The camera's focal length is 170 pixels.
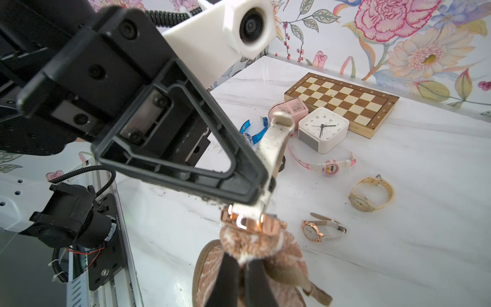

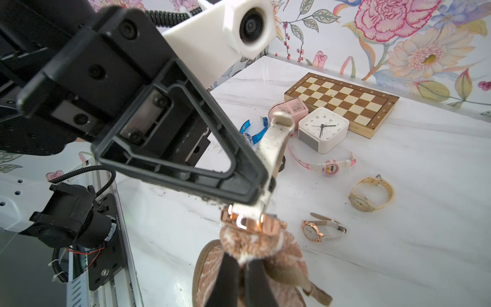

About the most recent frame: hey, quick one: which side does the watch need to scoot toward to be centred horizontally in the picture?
left

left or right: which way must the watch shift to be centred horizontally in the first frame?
left

